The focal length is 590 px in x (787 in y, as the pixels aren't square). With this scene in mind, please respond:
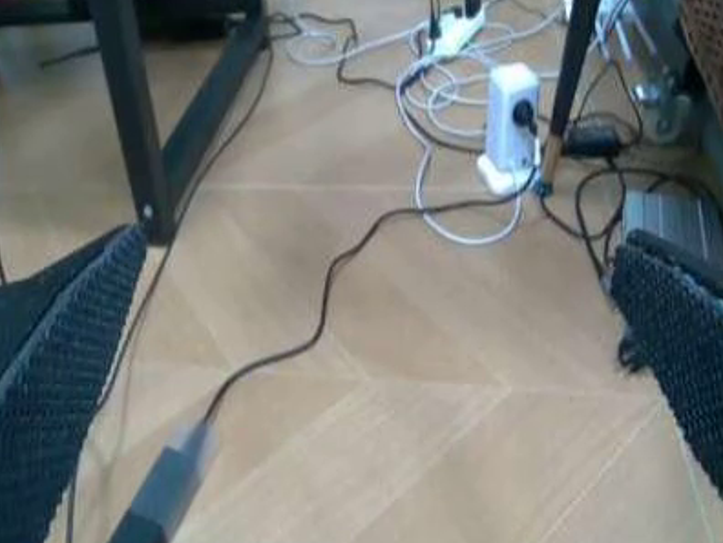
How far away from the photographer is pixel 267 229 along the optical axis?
1.072 meters

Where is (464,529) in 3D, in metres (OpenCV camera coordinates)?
(0.116, 0.218, 0.681)

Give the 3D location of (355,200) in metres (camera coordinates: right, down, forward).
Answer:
(-0.013, -0.101, 1.111)

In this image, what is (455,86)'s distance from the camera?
4.514ft

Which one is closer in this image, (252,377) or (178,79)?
(252,377)

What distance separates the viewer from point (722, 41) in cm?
95.4

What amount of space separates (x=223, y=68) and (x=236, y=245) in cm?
46.0

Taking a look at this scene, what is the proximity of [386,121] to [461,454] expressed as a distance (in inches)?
27.37

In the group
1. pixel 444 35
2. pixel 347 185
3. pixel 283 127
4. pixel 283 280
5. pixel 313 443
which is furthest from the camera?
pixel 444 35

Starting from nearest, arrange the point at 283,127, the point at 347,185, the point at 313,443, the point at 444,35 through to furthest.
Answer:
the point at 313,443 < the point at 347,185 < the point at 283,127 < the point at 444,35

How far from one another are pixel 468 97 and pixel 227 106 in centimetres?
55.5

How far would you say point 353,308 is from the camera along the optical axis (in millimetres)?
924

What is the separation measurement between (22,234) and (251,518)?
2.373ft

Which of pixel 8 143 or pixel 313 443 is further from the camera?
pixel 8 143

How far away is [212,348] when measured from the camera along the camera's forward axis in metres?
0.888

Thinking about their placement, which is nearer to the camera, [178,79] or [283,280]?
[283,280]

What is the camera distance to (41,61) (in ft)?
5.512

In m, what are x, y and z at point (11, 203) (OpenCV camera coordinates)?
(-0.730, -0.105, 1.189)

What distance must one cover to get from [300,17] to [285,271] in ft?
3.091

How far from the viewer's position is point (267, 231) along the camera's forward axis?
106.6 cm

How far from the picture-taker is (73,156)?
4.272 ft

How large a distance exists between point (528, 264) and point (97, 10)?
0.732 metres

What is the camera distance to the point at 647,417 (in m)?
0.765
